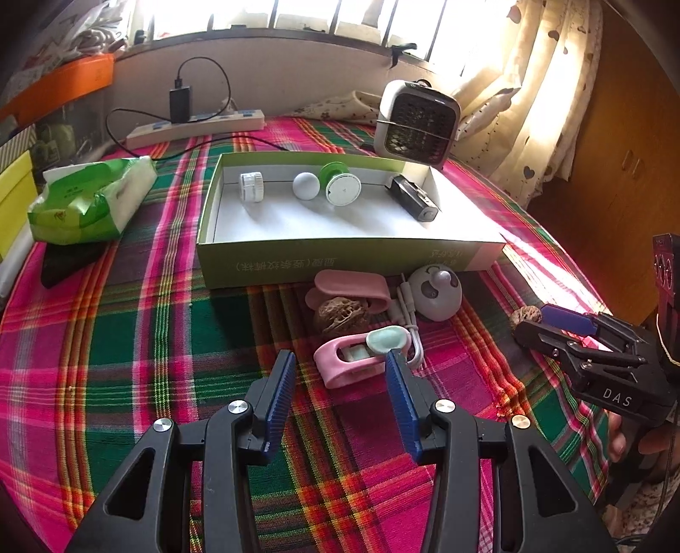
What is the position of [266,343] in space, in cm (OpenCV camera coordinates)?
(-4.0, 3.0, 13.7)

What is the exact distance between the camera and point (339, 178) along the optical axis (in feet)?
0.71

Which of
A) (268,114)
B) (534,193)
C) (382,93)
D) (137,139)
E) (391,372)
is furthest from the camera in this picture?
(534,193)

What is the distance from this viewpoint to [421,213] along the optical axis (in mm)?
242

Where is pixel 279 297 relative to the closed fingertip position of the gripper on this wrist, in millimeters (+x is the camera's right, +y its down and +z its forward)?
(-37, -30, 29)

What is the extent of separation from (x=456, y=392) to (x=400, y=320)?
0.06 m

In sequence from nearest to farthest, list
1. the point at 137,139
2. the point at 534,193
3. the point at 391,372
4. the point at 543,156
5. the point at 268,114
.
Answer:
1. the point at 391,372
2. the point at 137,139
3. the point at 268,114
4. the point at 543,156
5. the point at 534,193

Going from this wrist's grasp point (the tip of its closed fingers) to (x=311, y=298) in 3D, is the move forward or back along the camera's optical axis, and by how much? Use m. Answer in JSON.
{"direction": "forward", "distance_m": 0.026}

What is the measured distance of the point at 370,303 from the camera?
15.3 centimetres

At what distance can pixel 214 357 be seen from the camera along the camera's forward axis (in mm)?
125

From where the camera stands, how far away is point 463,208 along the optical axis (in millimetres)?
242

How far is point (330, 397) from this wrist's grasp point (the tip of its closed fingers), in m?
0.02

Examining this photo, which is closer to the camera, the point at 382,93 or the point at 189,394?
the point at 189,394

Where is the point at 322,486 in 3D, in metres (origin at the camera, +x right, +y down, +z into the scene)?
(-0.008, 0.089, 0.094)

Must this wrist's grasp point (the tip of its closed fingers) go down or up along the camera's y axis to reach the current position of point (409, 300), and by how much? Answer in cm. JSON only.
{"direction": "up", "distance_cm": 2.8}

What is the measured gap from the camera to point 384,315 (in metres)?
0.17

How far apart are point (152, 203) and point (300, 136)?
0.913ft

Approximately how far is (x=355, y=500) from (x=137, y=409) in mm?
116

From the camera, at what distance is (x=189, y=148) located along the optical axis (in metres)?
0.29

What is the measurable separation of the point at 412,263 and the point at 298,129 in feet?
1.24

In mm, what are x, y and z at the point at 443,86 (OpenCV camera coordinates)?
(297, -580, 539)

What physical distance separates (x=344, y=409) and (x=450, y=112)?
1.264ft

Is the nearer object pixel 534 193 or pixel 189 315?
pixel 189 315

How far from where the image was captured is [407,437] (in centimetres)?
7.3

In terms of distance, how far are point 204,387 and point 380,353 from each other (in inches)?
3.54

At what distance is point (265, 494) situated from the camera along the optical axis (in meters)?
0.09

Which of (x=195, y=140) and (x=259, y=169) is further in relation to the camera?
(x=195, y=140)
